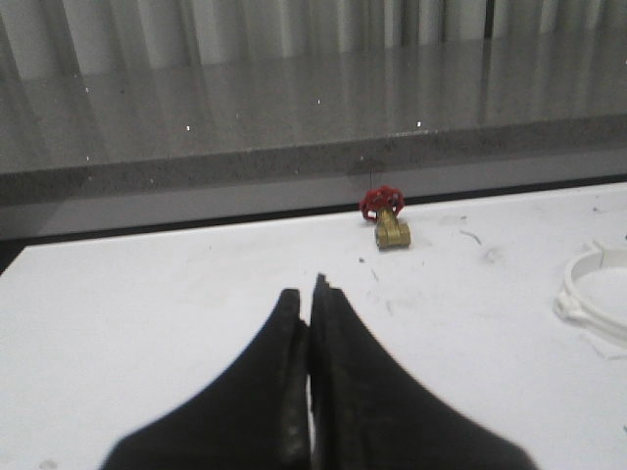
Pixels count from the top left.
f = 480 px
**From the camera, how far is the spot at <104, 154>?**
573 mm.

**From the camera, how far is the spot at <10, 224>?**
574 mm.

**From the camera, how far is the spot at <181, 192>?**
570 mm.

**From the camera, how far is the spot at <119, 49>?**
1107 mm.

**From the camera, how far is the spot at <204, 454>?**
55 mm.

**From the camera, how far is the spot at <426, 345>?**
379 mm.

